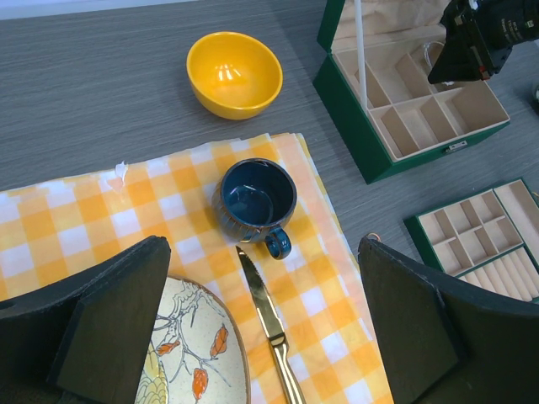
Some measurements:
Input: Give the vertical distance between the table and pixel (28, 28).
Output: 0.0 centimeters
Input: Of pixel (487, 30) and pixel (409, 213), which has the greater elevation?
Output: pixel (487, 30)
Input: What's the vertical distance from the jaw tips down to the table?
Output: 21.4 centimeters
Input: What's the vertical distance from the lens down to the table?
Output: 35.6 centimeters
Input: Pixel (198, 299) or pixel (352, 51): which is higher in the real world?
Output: pixel (352, 51)
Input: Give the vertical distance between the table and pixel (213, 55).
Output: 3.9 centimeters
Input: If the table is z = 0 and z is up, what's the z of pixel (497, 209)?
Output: 1.6 centimeters
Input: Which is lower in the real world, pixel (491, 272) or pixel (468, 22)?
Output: pixel (491, 272)
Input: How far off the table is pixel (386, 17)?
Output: 8.5 centimeters
